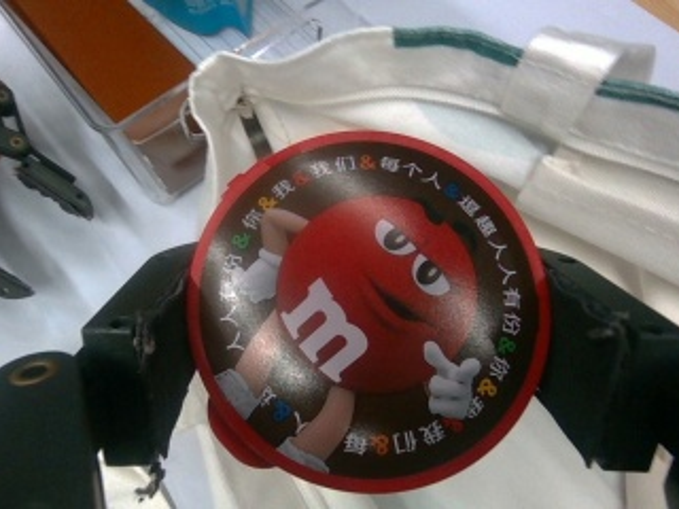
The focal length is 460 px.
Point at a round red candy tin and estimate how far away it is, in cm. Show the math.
Location: (370, 293)
Edge pixels: (189, 311), (548, 311)
Apparent span = 548 − 189 = 359 px
Real span ≈ 6.4 cm
Distance = focal length × real span ÷ apparent span = 460 × 6.4 ÷ 359 = 8.2 cm
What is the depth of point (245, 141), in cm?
19.9
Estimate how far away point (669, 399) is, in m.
0.067
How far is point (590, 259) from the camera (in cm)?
22.6
